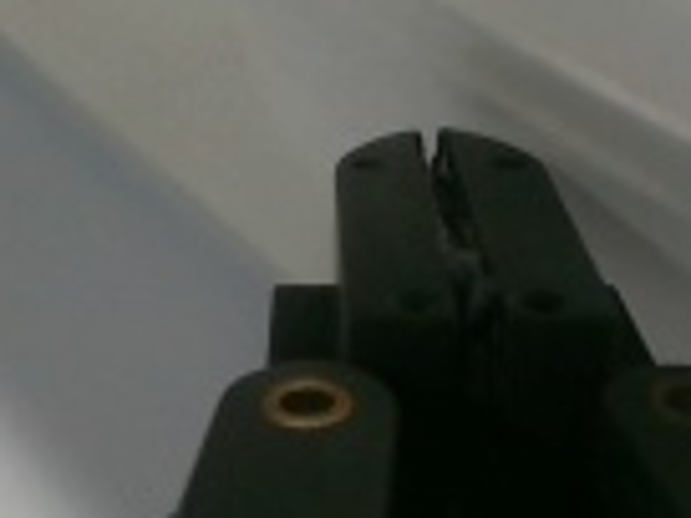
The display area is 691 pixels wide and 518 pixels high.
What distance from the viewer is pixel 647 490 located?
0.067 metres

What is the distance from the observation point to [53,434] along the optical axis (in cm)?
16.5

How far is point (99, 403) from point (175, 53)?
58mm

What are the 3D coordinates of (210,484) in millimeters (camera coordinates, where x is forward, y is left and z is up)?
(66, 8, -13)

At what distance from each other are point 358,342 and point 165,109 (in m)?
0.106

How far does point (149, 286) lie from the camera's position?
6.88 inches

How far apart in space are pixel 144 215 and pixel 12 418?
0.124 feet

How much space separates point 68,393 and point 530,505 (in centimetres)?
10.3

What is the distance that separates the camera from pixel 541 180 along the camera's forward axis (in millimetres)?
97

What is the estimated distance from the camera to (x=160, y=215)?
0.181 m

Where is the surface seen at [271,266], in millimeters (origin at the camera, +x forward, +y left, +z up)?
(166, 11, -1)

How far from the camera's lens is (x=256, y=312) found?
170 mm

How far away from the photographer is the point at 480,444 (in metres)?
0.080

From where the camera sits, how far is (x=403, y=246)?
0.088 m

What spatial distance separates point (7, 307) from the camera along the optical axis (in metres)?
0.176

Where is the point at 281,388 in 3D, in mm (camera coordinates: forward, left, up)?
(75, 4, -8)
